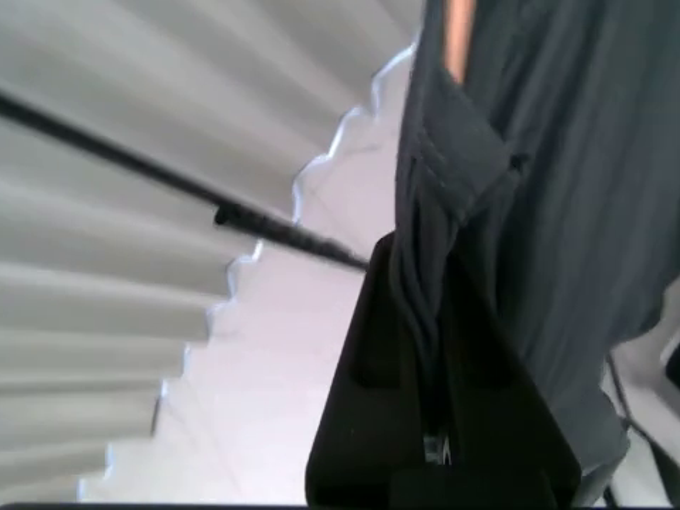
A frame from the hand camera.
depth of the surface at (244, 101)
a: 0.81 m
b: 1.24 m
b: 1.24 m
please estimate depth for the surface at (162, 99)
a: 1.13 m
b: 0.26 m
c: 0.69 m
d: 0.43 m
a: 1.13 m
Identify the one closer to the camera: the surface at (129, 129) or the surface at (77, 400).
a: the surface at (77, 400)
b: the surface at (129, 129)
b: the surface at (129, 129)
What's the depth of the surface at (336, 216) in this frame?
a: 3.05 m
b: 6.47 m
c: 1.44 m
c: 1.44 m
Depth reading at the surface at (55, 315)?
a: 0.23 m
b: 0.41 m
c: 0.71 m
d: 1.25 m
d: 1.25 m
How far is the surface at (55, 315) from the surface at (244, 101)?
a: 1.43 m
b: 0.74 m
b: 0.74 m
